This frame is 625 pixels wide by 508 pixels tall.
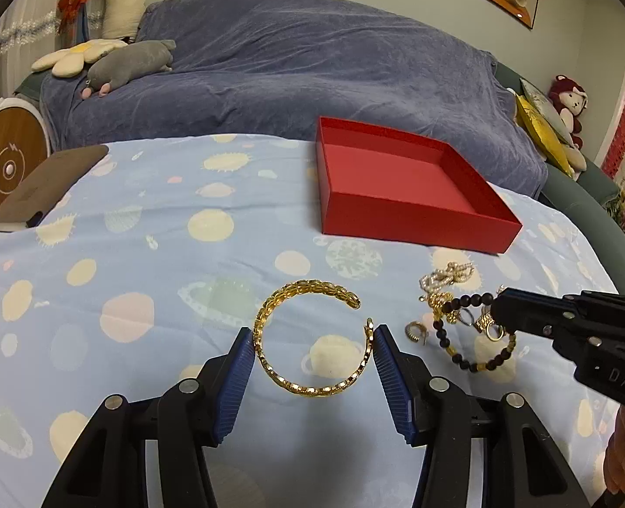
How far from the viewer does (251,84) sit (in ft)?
2.50

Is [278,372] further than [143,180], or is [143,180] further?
[143,180]

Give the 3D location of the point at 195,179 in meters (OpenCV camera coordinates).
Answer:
(-0.143, -0.092, 0.300)

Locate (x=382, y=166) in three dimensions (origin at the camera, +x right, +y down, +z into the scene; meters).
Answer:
(0.110, -0.138, 0.400)

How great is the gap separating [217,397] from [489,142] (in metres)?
1.20

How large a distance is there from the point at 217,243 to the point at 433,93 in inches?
50.20

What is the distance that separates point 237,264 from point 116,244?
127 mm

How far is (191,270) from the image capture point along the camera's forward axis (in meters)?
0.20

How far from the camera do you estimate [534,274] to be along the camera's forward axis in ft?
0.92

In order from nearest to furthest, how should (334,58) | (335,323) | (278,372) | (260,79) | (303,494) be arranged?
1. (303,494)
2. (278,372)
3. (335,323)
4. (260,79)
5. (334,58)

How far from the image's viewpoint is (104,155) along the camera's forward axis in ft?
1.08

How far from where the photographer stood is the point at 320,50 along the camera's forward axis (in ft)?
3.12

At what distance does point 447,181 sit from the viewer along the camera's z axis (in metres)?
0.41

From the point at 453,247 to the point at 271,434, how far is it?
26.2cm

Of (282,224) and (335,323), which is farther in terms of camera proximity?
(282,224)

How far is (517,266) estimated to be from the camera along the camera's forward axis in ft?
0.94

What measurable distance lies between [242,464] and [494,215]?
38.8 cm

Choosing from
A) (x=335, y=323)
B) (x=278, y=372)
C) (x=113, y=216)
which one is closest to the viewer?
(x=278, y=372)

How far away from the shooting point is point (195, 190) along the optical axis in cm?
28.4

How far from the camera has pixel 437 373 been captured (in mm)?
170

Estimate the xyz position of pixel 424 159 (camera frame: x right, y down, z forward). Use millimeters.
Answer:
(205, -176, 447)

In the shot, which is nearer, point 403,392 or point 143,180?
point 403,392

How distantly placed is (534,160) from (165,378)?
4.958 feet
